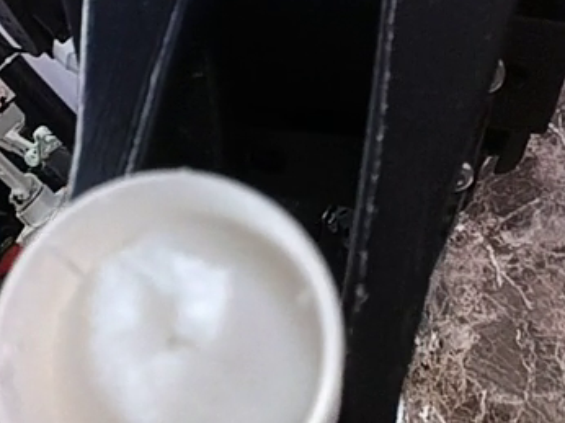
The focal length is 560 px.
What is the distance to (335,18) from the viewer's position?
0.09 m

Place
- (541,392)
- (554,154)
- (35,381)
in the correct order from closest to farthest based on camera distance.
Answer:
(35,381), (541,392), (554,154)

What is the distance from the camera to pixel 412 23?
64 millimetres

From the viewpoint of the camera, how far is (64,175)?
4.074ft

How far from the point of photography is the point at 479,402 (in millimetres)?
357

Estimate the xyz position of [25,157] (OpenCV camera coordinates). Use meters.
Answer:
(-0.593, -0.115, 1.195)

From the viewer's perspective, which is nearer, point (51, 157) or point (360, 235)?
point (360, 235)

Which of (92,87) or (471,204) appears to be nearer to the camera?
(92,87)

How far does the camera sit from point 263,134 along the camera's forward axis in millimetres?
103

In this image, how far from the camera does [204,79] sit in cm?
8.9

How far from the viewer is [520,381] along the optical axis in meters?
0.35

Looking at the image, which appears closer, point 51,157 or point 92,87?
point 92,87

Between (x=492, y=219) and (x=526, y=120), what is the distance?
0.38 meters

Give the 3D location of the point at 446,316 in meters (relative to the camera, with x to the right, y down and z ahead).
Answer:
(0.130, 0.084, 0.429)

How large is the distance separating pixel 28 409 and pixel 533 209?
0.46m

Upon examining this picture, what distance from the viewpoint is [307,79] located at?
0.318ft

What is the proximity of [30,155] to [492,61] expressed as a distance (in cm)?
128.0

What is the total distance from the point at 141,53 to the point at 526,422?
35.0 cm

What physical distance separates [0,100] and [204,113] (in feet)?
2.67

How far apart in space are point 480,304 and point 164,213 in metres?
0.41

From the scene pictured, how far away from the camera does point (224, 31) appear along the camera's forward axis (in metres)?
0.09

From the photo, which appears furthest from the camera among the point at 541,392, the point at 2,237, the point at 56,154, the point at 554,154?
the point at 2,237

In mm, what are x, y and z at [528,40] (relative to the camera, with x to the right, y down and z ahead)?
(47, -31, 95)
